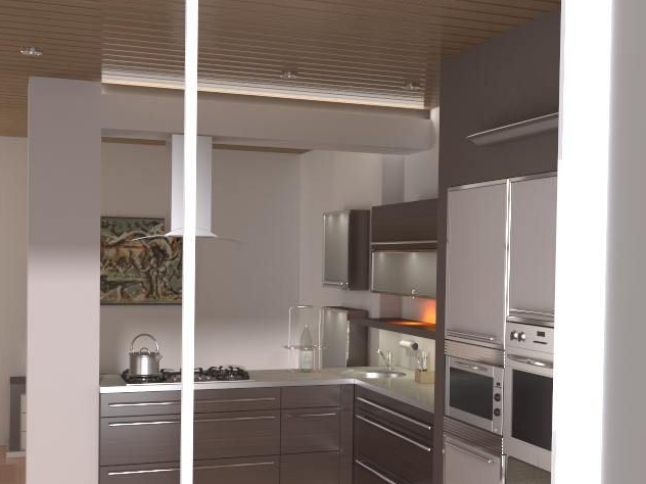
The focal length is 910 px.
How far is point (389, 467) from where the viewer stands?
5260 millimetres

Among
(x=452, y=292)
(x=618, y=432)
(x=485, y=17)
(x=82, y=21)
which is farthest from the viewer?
(x=452, y=292)

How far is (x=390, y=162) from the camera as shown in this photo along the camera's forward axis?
6.58m

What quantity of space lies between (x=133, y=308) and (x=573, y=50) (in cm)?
644

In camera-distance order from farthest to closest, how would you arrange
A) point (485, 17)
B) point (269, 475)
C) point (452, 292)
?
1. point (269, 475)
2. point (452, 292)
3. point (485, 17)

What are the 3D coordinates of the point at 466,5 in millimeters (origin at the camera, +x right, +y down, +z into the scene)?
(576, -945, 3650)

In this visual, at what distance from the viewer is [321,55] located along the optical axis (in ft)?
15.1

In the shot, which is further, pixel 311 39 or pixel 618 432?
pixel 311 39

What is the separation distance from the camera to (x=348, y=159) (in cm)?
723

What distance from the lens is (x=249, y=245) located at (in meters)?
8.74

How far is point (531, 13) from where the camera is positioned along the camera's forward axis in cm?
374

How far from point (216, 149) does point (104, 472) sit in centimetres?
400

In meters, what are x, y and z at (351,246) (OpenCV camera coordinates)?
(0.21, 0.04, 6.71)

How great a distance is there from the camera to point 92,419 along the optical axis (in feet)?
17.7

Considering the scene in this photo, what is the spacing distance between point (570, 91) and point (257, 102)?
346 centimetres

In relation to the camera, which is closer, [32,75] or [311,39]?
[311,39]

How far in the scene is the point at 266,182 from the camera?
28.9ft

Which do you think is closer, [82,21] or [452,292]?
[82,21]

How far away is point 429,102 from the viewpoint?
5879mm

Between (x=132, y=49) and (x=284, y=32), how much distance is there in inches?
34.6

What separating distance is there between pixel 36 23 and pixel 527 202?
2305 mm

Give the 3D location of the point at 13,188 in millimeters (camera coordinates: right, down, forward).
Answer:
(-2696, -464, 8072)

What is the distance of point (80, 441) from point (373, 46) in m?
2.88
